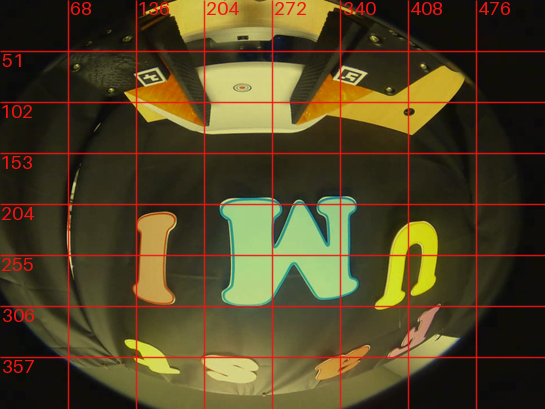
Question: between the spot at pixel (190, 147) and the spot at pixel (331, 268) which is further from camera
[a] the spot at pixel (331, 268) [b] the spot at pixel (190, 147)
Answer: b

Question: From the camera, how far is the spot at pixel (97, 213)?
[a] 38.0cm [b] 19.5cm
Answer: a

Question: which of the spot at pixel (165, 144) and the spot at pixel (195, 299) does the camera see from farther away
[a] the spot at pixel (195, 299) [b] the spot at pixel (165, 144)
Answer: b

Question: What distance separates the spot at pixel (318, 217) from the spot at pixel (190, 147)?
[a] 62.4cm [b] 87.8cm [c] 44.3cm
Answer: c

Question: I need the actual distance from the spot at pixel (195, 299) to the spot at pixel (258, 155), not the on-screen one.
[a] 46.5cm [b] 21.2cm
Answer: a

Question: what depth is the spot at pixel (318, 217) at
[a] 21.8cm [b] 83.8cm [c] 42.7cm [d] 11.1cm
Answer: c

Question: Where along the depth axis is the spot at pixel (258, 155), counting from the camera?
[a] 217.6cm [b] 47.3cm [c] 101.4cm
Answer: b

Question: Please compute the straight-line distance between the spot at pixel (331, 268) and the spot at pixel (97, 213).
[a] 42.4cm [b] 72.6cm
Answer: b

